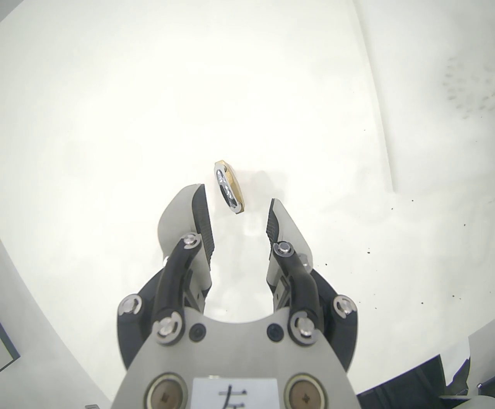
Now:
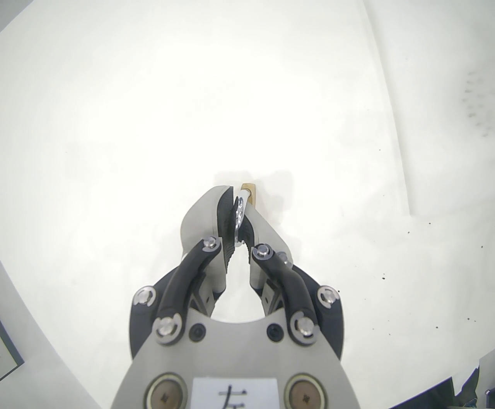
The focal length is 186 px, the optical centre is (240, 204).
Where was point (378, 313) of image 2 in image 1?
[363, 287]
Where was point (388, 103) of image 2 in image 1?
[372, 88]
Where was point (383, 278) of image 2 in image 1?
[368, 252]
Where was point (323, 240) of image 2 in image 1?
[311, 215]
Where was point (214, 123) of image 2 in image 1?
[211, 104]
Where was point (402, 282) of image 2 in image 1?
[387, 257]
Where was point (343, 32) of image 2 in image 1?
[331, 22]
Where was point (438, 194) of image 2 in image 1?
[420, 173]
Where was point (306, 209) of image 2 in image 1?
[296, 185]
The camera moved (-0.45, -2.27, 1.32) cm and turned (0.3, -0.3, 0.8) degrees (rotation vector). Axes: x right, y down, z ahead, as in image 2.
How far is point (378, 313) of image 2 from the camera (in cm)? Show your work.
Match in image 1: (363, 287)
Lens distortion: too large to triangulate
Depth by eye ~ 17.9 cm
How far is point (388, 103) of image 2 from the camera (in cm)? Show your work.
Match in image 1: (372, 88)
Lens distortion: too large to triangulate
Depth by eye ~ 15.1 cm
